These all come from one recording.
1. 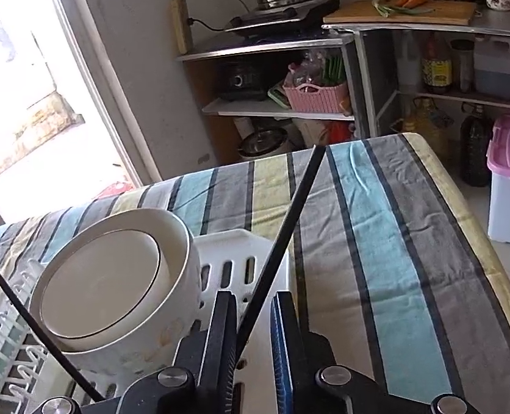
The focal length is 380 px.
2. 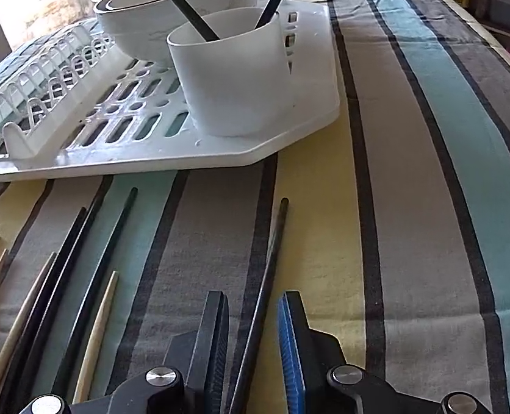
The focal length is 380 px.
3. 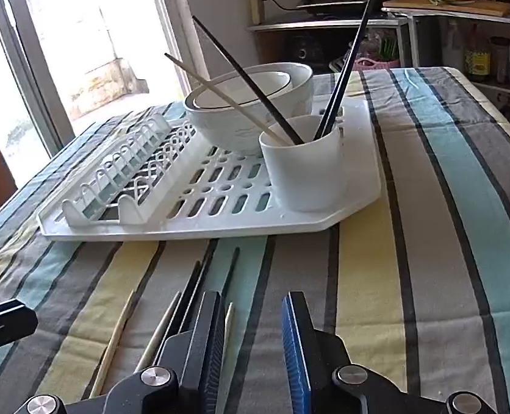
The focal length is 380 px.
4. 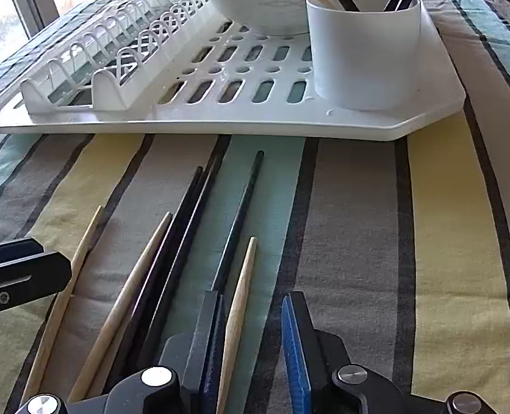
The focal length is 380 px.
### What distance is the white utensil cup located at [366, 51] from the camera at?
0.18 m

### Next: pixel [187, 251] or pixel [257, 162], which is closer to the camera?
pixel [187, 251]

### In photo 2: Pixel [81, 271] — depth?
0.18 m

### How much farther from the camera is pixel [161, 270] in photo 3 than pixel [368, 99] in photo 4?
0.11 m

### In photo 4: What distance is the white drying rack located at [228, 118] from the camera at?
0.22 m

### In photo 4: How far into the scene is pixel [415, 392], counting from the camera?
0.12 m

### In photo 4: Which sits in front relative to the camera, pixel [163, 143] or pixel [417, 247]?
pixel [417, 247]

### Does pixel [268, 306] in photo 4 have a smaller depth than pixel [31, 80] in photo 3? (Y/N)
Y

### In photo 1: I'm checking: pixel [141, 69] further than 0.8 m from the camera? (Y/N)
Y

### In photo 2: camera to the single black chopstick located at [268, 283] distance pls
0.16 m

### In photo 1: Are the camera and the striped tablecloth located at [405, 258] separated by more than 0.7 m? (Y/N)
N

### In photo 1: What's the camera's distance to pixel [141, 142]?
1.44 m

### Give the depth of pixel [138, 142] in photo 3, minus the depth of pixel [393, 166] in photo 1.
0.09 m

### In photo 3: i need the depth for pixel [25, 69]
1.10 m

